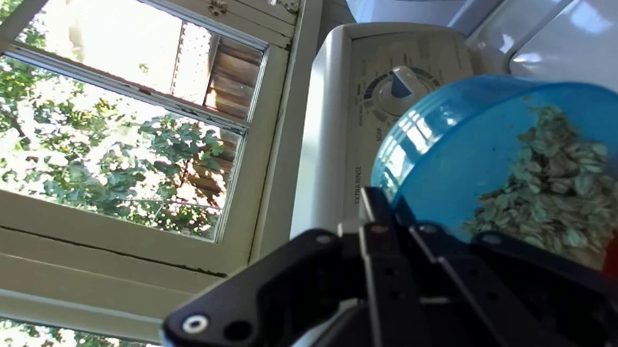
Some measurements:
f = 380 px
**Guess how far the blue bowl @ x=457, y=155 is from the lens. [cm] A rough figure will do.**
Looking through the camera, the blue bowl @ x=457, y=155 is about 19 centimetres away.

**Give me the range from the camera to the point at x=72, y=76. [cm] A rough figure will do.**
Looking through the camera, the point at x=72, y=76 is about 62 centimetres away.

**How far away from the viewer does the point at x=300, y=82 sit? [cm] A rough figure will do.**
Seen from the camera, the point at x=300, y=82 lies at a depth of 77 centimetres.

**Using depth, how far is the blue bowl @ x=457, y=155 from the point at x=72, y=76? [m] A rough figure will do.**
Measured in 3D, the distance from the blue bowl @ x=457, y=155 to the point at x=72, y=76 is 0.65 metres.

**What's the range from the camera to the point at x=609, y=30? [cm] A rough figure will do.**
Along the camera's viewing axis, the point at x=609, y=30 is 33 centimetres out.

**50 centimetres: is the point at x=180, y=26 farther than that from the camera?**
yes

